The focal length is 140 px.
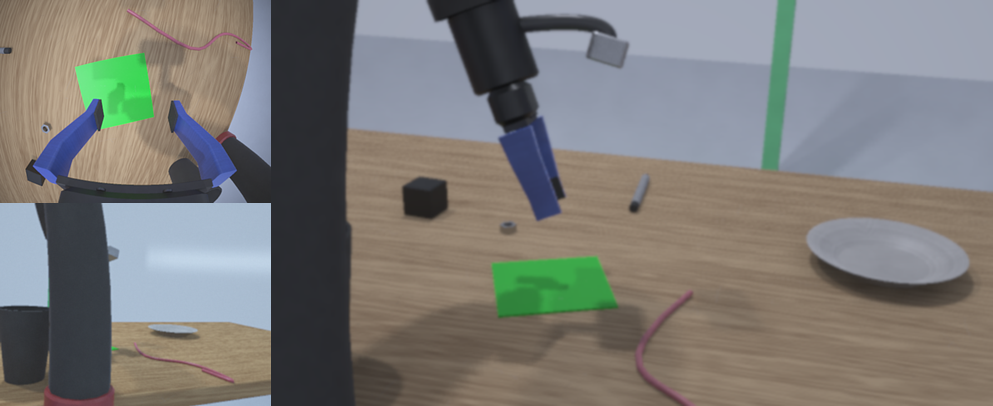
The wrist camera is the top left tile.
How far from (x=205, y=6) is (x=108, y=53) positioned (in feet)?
0.690

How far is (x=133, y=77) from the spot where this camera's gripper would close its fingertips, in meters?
0.088

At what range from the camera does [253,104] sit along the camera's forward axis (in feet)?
3.733

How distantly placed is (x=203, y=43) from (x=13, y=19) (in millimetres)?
351

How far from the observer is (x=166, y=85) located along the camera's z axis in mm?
225

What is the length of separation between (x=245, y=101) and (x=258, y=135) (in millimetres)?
783

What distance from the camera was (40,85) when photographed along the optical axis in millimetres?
186

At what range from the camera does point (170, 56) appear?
21.3cm

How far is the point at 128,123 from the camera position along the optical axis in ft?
0.759

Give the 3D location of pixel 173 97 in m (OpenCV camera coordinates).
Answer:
(0.066, -0.007, 0.233)

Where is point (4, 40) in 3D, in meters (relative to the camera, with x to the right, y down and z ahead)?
(-0.237, -0.111, 0.148)

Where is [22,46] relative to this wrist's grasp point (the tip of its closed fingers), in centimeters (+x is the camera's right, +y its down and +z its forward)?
(-19.1, -10.0, 2.8)

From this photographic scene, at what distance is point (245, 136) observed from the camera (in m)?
1.249

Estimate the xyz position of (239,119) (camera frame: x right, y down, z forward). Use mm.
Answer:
(1083, 185, 1133)

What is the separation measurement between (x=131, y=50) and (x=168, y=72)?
2.81 inches

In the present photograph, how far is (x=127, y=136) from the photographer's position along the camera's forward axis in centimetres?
23.7

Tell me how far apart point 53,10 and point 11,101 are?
176mm

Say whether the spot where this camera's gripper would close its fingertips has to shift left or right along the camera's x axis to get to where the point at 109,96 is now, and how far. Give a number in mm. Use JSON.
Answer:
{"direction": "left", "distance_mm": 41}

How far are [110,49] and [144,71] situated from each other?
0.204ft

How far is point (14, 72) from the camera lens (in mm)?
170

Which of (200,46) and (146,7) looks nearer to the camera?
(146,7)

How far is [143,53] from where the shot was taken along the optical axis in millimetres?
202

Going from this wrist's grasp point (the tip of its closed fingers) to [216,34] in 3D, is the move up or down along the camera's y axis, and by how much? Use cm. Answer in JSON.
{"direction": "up", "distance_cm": 14.0}
